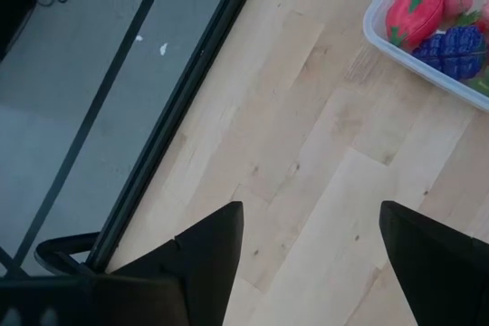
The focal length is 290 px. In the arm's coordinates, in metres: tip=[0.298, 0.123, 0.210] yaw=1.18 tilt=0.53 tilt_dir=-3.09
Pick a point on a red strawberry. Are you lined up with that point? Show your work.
Red strawberry: pixel (414, 19)
Going straight down, the gripper lands at: (347, 208)
Gap right in the picture: about 0.069 m
Gap up in the picture: about 0.176 m
Picture right, in the arm's axes = (cos(yaw), sin(yaw)) = (cos(1.18), sin(1.18)) = (0.381, 0.925)
Picture up, in the arm's axes = (-sin(yaw), cos(yaw)) = (-0.925, 0.381)
Move = gap right * picture right + gap up * picture up = 0.069 * (0.381, 0.925) + 0.176 * (-0.925, 0.381) = (-0.137, 0.131) m
New position = tip + move = (0.298, 0.123) + (-0.137, 0.131) = (0.161, 0.254) m
Length of the move = sqrt((-0.137)^2 + 0.131^2) = 0.190 m
Lined up (within 0.02 m)? 0.190 >= 0.02, so no
